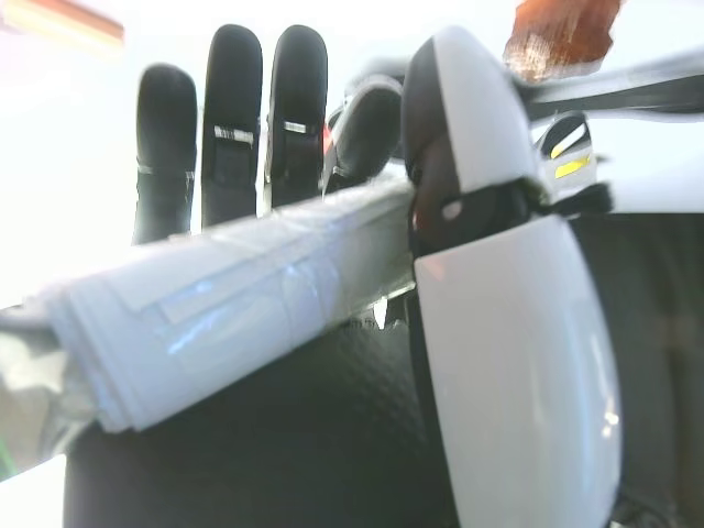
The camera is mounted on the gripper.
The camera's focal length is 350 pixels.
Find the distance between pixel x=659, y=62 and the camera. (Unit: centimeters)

18.4

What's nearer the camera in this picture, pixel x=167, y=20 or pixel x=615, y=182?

pixel x=167, y=20

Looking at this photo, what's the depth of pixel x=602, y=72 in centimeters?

19.7

